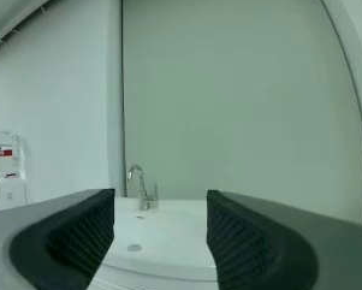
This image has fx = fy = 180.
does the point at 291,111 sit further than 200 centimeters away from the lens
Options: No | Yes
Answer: No
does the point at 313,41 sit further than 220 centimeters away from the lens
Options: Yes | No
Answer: No
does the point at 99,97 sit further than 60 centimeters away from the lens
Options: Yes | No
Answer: Yes
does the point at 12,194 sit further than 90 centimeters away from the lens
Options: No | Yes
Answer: Yes
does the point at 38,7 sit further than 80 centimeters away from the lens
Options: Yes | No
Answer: Yes
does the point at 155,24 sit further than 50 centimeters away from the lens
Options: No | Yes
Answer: Yes
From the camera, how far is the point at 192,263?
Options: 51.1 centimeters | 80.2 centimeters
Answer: 51.1 centimeters
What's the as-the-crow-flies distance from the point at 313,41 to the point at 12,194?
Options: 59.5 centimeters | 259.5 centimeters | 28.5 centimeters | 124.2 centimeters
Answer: 259.5 centimeters
